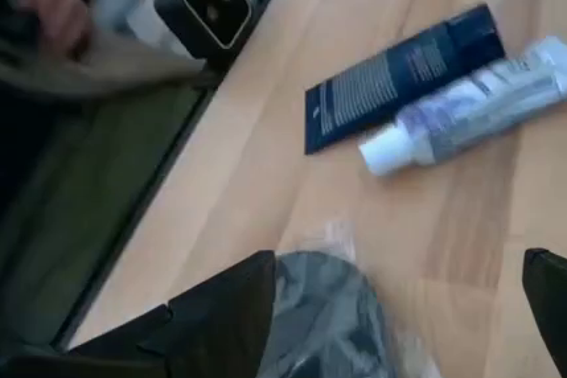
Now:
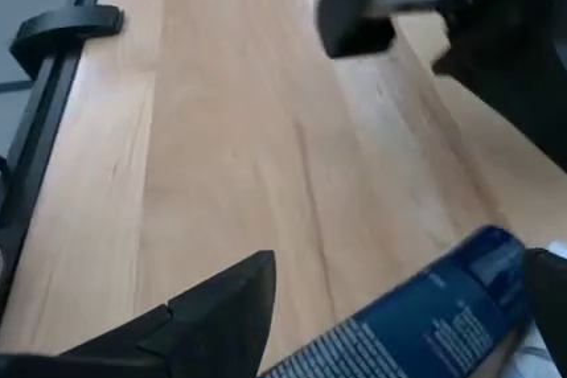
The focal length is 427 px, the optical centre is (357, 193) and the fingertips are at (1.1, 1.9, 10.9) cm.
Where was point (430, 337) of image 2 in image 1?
[409, 58]
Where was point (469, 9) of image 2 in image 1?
out of view
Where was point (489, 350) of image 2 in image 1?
[443, 76]
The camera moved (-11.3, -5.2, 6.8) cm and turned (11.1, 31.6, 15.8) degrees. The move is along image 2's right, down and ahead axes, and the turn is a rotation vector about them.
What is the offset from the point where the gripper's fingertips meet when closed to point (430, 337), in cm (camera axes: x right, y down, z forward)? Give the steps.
In image 1: (409, 58)
Lens distortion: small
With the camera's turn undone = (409, 58) rotated by (-11.1, -31.6, -15.8) degrees = (135, 161)
Shift in x = 135 - 430 = -295 px
Pixels from centre = 135 - 357 = -222 px
Depth = (focal length · move right - pixels from centre · move ahead) / shift = (427 · (-11.3) - (-222) · 6.8) / (-295) = (-4825.1 - (-1509.6)) / (-295) = -3315.5 / (-295) = 11.2 cm
Right of the camera = (x - centre x) · depth / focal length = (430 - 357) · 11.2 / 427 = 1.9 cm
Down from the camera = (y - centre y) · depth / focal length = (337 - 193) · 11.2 / 427 = 3.8 cm
Offset = (right, down, depth) - fingertips = (1.9, 3.8, 11.2) - (1.1, 1.9, 10.9) = (0.8, 1.9, 0.3) cm
Between the fingers? no
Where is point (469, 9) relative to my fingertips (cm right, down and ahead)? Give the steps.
In image 1: out of view, so can't triangulate
Depth by eye ≈ 14.1 cm
Right of the camera = (x - centre x) · depth / focal length = (469 - 357) · 14.1 / 427 = 3.7 cm
Down from the camera = (y - centre y) · depth / focal length = (9 - 193) · 14.1 / 427 = -6.1 cm
Offset = (right, down, depth) - fingertips = (3.7, -6.1, 14.1) - (1.1, 1.9, 10.9) = (2.6, -8.0, 3.2) cm
Between the fingers? no
